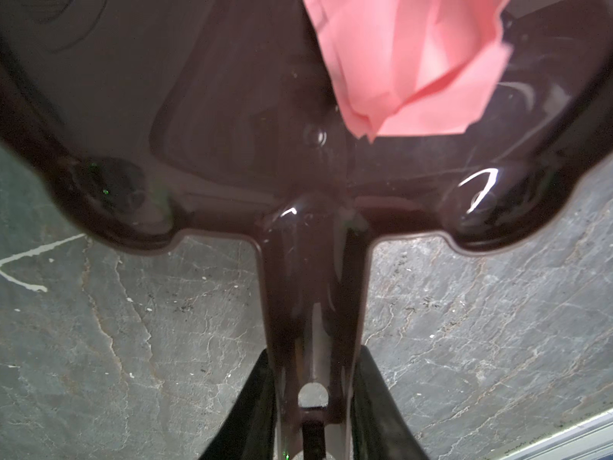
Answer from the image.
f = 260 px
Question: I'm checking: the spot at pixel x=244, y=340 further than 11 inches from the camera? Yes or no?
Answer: No.

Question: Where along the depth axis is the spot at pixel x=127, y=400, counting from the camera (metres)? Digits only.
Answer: 0.177

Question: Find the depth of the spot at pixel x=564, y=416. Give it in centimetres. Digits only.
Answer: 17.4

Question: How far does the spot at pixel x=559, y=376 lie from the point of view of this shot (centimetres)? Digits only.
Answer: 15.2

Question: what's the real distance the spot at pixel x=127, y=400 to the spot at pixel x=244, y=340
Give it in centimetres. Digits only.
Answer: 10.2

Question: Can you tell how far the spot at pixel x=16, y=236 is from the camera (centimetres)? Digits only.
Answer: 11.3

